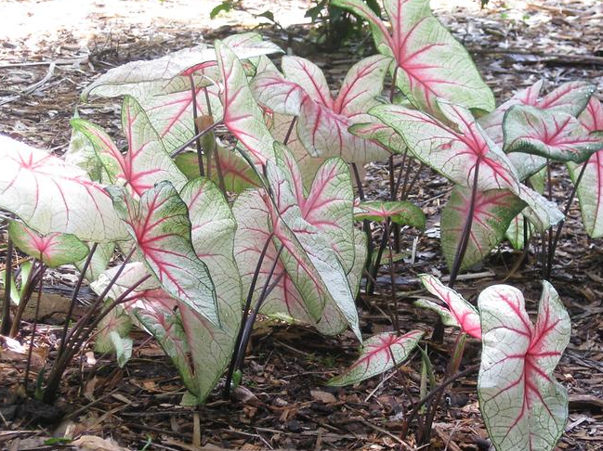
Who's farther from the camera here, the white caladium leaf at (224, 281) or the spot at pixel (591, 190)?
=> That would be the spot at pixel (591, 190).
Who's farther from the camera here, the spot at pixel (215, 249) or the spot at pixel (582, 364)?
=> That would be the spot at pixel (582, 364).
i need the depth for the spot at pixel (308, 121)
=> About 1.9 metres from the camera.
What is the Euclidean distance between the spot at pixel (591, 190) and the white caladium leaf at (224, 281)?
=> It comes to 0.8 metres.
